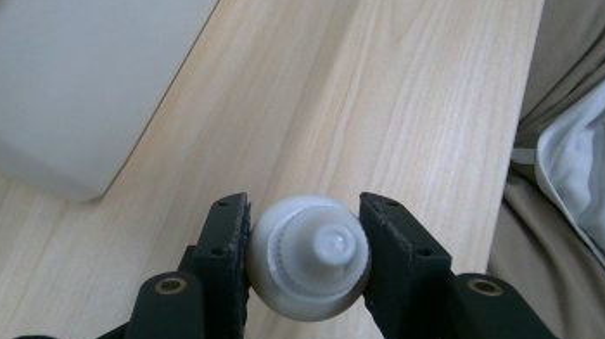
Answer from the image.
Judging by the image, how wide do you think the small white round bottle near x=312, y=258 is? 2.8 centimetres
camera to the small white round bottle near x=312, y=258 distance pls 7.8 centimetres
